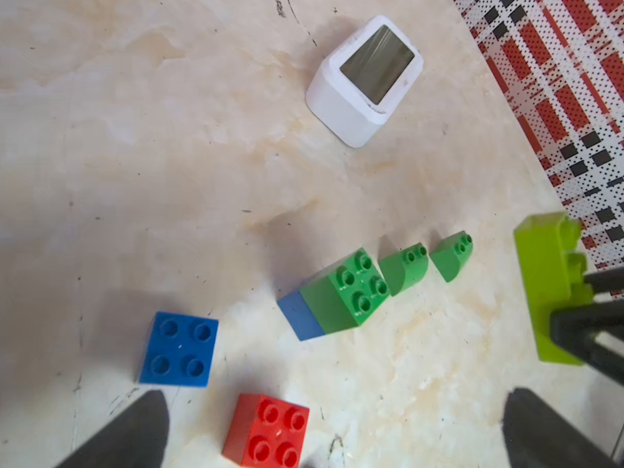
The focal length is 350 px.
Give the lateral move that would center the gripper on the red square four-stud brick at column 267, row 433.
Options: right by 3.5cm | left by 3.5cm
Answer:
left by 3.5cm
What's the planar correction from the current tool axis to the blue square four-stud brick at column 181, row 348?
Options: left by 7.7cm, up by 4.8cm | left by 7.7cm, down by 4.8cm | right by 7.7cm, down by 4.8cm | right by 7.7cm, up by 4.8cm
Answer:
left by 7.7cm, down by 4.8cm
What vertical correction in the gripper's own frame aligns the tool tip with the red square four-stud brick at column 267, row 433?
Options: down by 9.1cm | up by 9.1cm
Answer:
down by 9.1cm
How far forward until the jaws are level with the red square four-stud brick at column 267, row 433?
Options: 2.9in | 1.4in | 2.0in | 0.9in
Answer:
2.0in
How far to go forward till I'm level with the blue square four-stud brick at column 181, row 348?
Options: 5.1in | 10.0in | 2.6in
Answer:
2.6in
